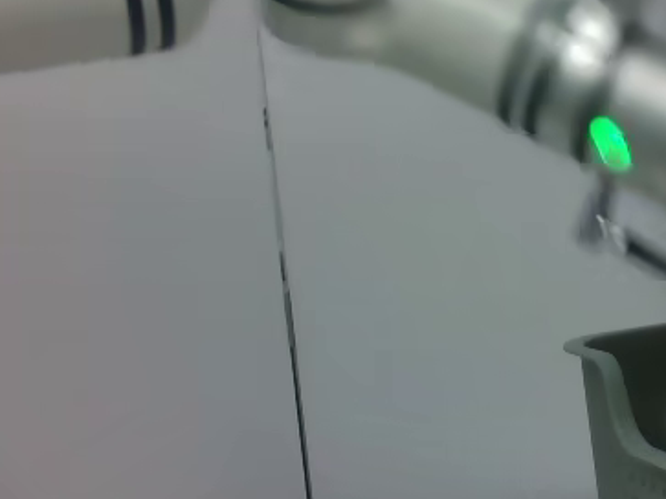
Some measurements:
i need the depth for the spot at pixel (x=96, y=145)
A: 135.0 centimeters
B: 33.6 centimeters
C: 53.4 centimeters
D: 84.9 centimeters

D

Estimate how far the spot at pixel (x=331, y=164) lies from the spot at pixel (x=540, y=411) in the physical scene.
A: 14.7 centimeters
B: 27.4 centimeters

B

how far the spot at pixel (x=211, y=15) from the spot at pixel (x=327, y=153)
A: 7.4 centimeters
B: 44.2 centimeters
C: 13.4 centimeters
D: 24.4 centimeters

C

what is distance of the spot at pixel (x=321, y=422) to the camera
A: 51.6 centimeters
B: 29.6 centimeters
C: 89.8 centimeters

C

